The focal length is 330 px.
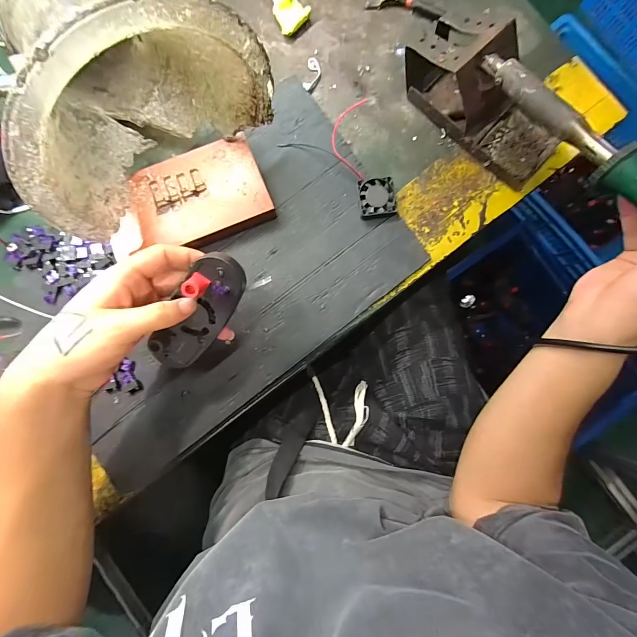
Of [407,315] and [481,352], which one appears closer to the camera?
[407,315]

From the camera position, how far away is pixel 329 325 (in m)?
0.354

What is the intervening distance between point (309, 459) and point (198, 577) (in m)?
0.169

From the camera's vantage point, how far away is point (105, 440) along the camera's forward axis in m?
0.342

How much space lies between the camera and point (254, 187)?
1.120 ft

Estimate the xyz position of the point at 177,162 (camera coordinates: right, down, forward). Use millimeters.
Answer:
(-148, -163, 346)

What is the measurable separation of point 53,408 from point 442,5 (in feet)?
1.839

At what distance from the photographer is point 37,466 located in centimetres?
24.0

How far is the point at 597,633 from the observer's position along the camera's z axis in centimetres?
20.6

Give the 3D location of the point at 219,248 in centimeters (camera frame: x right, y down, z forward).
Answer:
(-10.6, -7.5, 35.2)

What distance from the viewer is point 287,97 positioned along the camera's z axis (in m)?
0.373

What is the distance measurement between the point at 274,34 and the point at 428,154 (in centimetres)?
22.7

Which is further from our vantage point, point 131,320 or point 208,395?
point 208,395

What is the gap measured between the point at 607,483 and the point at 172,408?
1.170 metres

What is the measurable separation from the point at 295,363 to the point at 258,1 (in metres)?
0.422

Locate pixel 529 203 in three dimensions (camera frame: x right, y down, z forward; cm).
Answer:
(53.2, -29.1, 82.7)

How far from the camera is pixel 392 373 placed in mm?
417

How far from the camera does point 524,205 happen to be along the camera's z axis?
0.836 metres

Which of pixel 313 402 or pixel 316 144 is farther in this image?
pixel 313 402

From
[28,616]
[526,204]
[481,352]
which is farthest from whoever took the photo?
[481,352]

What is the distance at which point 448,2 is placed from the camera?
0.379 m

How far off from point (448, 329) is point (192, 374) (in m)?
0.313

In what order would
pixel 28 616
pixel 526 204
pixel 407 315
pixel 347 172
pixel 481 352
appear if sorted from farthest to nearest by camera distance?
pixel 481 352 > pixel 526 204 > pixel 407 315 > pixel 347 172 > pixel 28 616
